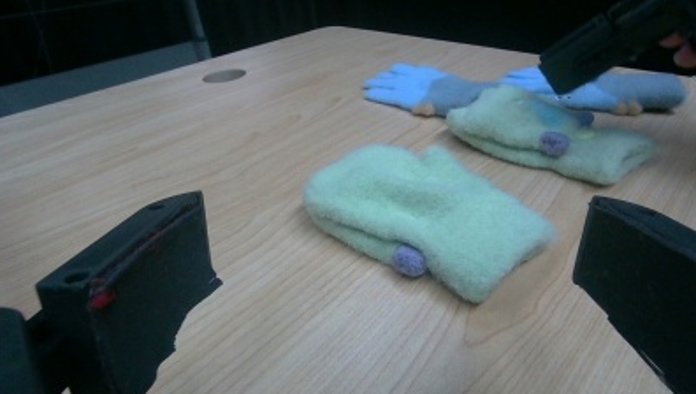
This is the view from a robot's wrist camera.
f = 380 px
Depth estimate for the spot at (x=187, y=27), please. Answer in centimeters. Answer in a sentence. The z-distance from the camera to the spot at (x=187, y=27) is 158.5 cm.
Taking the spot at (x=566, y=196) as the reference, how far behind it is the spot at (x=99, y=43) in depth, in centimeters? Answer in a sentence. The spot at (x=99, y=43) is farther from the camera than the spot at (x=566, y=196) by 118.8 cm.
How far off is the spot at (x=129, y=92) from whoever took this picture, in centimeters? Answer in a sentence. From where the picture was taken, the spot at (x=129, y=92) is about 42.4 cm away.
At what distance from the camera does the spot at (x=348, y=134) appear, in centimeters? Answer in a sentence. As far as I can tell, the spot at (x=348, y=134) is 29.5 cm from the camera.
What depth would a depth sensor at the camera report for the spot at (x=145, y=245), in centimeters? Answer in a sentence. In this image, the depth of the spot at (x=145, y=245) is roughly 7.1 cm.
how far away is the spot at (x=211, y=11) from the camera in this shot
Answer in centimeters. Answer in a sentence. From the viewpoint of this photo, the spot at (x=211, y=11) is 157.6 cm away.
